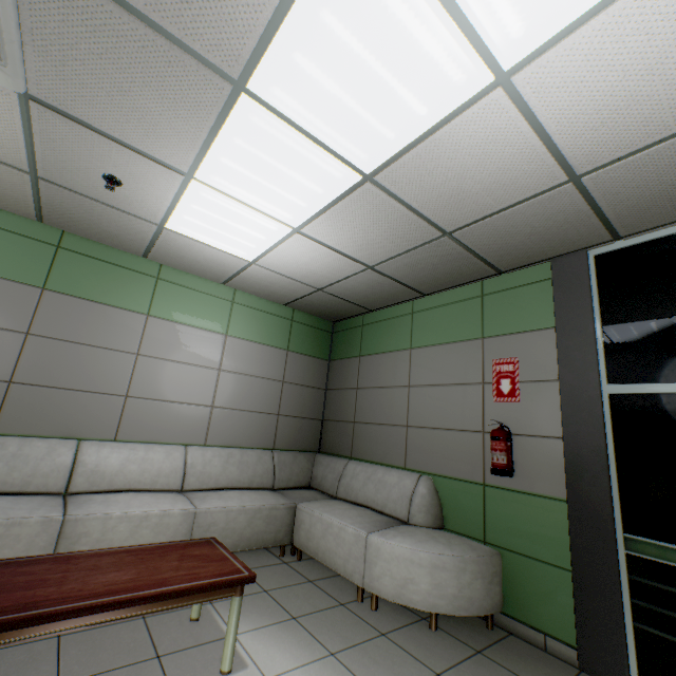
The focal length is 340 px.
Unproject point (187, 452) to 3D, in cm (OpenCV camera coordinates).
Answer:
(-181, 138, 407)

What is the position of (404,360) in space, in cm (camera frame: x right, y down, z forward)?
(88, 30, 451)

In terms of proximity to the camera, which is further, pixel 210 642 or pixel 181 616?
pixel 181 616

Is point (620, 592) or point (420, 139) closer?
point (420, 139)

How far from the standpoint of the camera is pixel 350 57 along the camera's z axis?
1704mm

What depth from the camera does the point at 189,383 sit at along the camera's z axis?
4.35m

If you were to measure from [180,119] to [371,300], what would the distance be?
3.14 metres

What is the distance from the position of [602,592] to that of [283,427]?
3838 millimetres

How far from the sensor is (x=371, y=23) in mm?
1554

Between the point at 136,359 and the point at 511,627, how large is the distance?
4.58 metres

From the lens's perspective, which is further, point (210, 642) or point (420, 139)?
point (210, 642)

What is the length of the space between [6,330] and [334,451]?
4.13m

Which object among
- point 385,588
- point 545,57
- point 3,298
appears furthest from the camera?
point 3,298

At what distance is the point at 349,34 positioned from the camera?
160 cm

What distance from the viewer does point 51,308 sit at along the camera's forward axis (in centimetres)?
360

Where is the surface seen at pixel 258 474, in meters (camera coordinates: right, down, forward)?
(-1.06, 1.81, 4.47)

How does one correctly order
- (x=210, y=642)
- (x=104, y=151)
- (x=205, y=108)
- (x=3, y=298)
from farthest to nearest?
(x=3, y=298) > (x=104, y=151) > (x=210, y=642) > (x=205, y=108)

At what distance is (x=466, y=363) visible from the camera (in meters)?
3.78

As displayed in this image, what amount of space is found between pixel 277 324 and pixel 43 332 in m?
2.75

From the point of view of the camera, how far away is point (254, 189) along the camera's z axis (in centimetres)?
275

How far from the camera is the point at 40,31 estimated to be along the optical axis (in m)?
1.73

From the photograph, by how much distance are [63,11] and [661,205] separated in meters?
3.82

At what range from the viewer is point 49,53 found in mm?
1840
